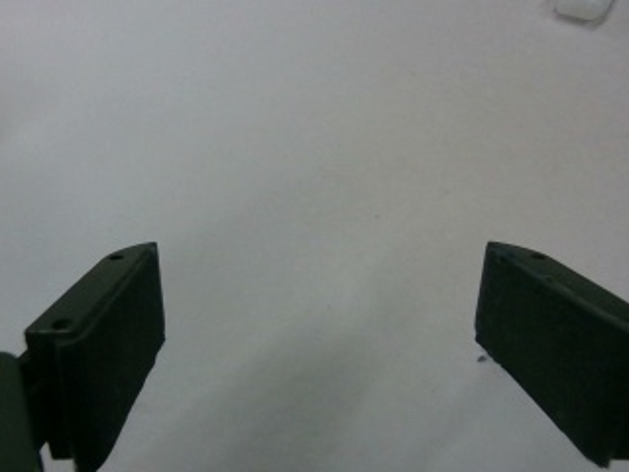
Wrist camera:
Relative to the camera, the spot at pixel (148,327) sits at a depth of 3.5 inches.
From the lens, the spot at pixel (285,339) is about 5.6 inches away.
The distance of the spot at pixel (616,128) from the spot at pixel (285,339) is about 7.1 inches.
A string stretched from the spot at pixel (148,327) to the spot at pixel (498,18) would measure 10.2 inches.
